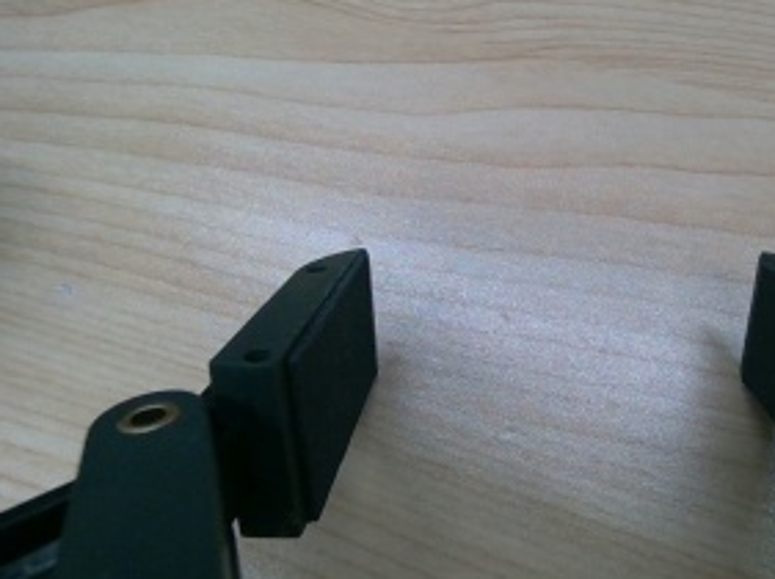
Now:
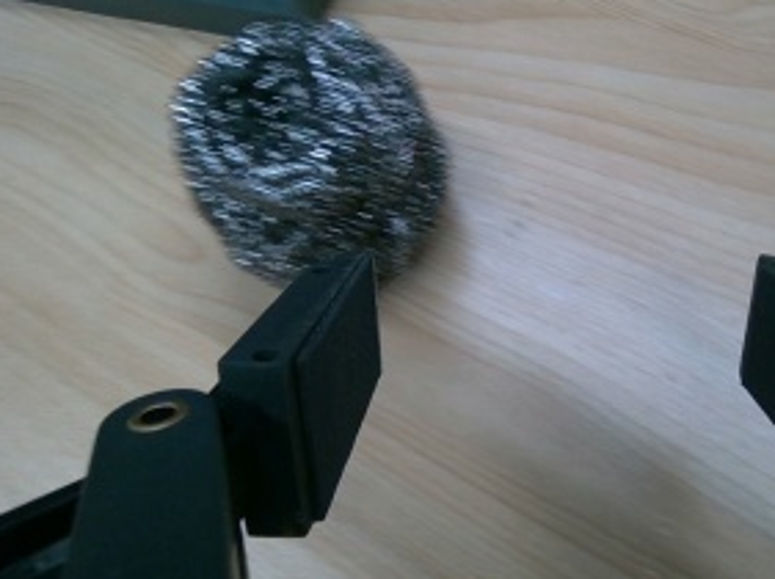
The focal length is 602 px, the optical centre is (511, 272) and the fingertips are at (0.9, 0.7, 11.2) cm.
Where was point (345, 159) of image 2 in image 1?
out of view
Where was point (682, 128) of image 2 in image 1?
[306, 124]
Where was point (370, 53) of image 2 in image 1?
out of view
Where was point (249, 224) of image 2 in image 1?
out of view
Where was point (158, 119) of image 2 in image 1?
out of view
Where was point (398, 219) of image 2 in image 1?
out of view
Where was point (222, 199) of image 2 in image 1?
out of view
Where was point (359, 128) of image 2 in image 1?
out of view
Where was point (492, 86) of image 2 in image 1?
[59, 98]
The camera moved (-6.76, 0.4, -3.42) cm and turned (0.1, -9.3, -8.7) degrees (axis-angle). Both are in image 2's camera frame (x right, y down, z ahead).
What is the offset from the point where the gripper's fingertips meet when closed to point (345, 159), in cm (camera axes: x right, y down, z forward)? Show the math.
Same point in image 1: out of view, so can't triangulate
Depth: about 11.9 cm
Right of the camera = (x - centre x) * depth / focal length = (345 - 511) * 11.9 / 602 = -3.3 cm
Down from the camera = (y - centre y) * depth / focal length = (159 - 272) * 11.9 / 602 = -2.2 cm
From the fingertips = (right, down, depth) - fingertips = (-3.3, -2.2, 11.9) - (0.9, 0.7, 11.2) = (-4.2, -2.9, 0.7) cm
Would the fingertips close on that exact spot? no
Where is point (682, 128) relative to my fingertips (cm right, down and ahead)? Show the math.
Same point in image 1: (306, 124)
Lens distortion: small
Without the rotation = (306, 124) rotated by (-0.1, 9.3, 8.7) degrees = (433, 110)
Parallax in x = 433 - 682 = -249 px
Pixels from centre = 433 - 511 = -78 px
Depth = (focal length * move right - pixels from centre * move ahead) / parallax = (602 * (-6.76) - (-78) * (-3.42)) / (-249) = (-4069.52 - 266.76) / (-249) = -4336.28 / (-249) = 17.4 cm
Right of the camera = (x - centre x) * depth / focal length = (682 - 511) * 17.4 / 602 = 4.9 cm
Down from the camera = (y - centre y) * depth / focal length = (128 - 272) * 17.4 / 602 = -4.2 cm
From the fingertips = (right, down, depth) - fingertips = (4.9, -4.2, 17.4) - (0.9, 0.7, 11.2) = (4.0, -4.9, 6.2) cm
Would the fingertips close on that exact spot? no
